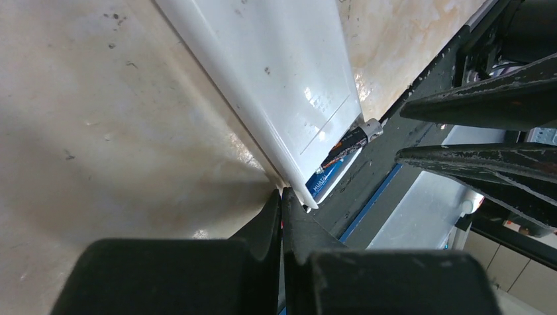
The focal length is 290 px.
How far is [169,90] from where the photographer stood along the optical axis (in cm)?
9.2

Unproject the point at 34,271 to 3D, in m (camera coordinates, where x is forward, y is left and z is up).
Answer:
(0.085, 0.072, -0.034)

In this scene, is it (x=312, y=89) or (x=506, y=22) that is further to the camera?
(x=506, y=22)

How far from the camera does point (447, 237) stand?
0.63m

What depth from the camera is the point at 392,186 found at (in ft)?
0.84

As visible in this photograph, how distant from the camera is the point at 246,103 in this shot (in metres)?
0.10

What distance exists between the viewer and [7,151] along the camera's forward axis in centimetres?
7.0

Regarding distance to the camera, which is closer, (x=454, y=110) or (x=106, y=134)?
(x=106, y=134)

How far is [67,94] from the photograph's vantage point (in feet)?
0.24

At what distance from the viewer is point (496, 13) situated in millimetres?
269

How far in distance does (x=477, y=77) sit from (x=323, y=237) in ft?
0.97

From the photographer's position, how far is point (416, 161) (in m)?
0.13

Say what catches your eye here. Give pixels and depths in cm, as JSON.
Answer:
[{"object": "remote control", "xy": [275, 71], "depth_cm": 9.6}, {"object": "batteries", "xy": [339, 161], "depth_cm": 15.7}]

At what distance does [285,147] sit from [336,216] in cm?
11.2

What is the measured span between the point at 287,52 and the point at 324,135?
0.152 ft

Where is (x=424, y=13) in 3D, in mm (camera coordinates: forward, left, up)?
(191, -99, 98)

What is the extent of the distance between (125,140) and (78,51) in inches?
1.08

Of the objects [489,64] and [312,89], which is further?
[489,64]
